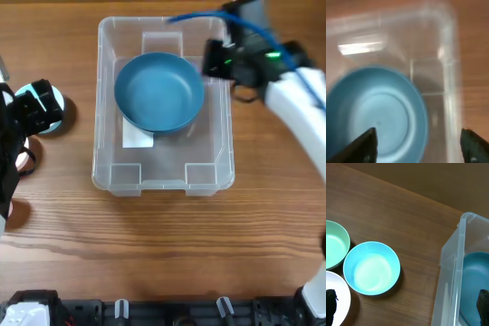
Question: Report the depth value at the spot at pixel (331,61). Measure in inches.
Answer: about 15.5 inches

Question: Is it the container wall @ (448,68) or the spot at pixel (481,73) that's farther from the camera?
Answer: the spot at pixel (481,73)

Question: how far away is the spot at pixel (456,40) from the container wall @ (448,68)
Measure in inches.
Answer: about 6.1 inches

Question: what depth is the spot at pixel (468,112) at
Measure in inches.
Answer: about 10.4 inches

Question: What depth does the camera see the spot at pixel (380,93) at? Measure in inches.
Answer: about 12.2 inches

